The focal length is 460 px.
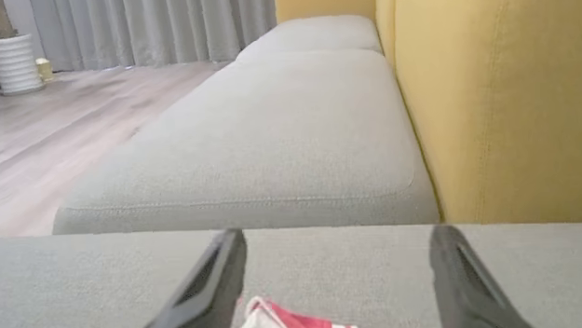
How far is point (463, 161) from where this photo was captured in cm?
56.6

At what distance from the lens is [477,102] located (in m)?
0.518

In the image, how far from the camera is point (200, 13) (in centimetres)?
383.5

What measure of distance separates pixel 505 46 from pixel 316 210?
30.0cm

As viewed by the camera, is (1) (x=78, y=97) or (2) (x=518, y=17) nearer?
(2) (x=518, y=17)

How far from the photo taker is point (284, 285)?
0.361 m

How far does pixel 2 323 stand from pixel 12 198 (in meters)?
1.447

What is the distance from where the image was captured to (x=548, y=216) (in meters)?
0.517

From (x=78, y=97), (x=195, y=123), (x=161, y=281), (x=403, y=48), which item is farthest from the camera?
(x=78, y=97)

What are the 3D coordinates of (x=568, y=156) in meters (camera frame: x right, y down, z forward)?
(0.309, -0.010, 0.488)

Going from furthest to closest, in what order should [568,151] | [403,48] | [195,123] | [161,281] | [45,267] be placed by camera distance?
[403,48] → [195,123] → [568,151] → [45,267] → [161,281]

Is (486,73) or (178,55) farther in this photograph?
(178,55)

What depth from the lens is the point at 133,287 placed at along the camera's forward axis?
0.384m

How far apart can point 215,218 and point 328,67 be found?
29.02 inches

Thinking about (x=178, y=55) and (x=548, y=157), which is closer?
(x=548, y=157)

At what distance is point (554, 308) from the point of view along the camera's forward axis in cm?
30.3

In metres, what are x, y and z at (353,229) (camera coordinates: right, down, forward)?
(0.064, 0.067, 0.462)

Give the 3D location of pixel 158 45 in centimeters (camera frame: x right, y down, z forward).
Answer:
(-107.0, -96.0, 394.6)

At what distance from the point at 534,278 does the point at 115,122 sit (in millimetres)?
2349

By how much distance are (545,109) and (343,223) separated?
0.278m

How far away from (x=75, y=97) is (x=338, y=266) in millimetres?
3072

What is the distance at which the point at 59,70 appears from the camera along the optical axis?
4.142 m

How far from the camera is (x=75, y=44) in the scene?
4.044 metres
